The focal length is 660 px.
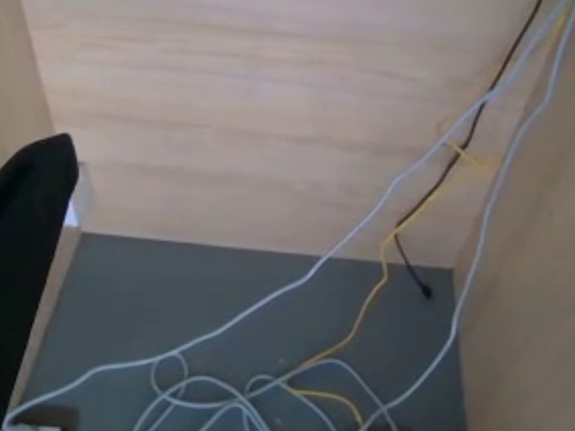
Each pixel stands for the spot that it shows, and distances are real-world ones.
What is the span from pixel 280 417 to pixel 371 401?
0.536 ft

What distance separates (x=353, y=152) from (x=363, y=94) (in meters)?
0.13

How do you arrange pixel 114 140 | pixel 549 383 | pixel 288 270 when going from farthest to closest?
pixel 288 270 → pixel 114 140 → pixel 549 383

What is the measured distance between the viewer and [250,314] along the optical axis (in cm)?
129.9

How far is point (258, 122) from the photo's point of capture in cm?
112.4

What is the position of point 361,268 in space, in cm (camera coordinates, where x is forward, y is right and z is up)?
(137.0, 14.8, -10.6)

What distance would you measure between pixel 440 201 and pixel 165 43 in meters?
0.56

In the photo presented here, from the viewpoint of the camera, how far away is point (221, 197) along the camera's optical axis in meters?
1.28

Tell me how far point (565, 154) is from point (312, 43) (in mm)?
386

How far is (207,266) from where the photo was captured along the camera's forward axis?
4.465 feet

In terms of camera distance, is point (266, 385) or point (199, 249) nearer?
point (266, 385)

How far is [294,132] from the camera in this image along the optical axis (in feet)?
3.72

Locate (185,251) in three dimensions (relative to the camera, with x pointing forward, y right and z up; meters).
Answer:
(1.375, -0.205, -0.074)

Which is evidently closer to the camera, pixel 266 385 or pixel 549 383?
pixel 549 383

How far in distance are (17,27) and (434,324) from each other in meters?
0.89

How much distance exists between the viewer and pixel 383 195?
1.23m

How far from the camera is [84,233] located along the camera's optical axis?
139.2 centimetres

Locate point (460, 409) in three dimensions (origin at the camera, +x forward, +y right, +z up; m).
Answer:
(1.220, 0.306, -0.344)

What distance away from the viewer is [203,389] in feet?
3.98

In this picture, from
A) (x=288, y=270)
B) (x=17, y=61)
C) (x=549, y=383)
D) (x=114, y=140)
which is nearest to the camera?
(x=549, y=383)

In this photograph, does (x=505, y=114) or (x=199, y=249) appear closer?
(x=505, y=114)

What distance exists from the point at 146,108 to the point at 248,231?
347 mm

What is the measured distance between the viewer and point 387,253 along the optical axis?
4.451ft
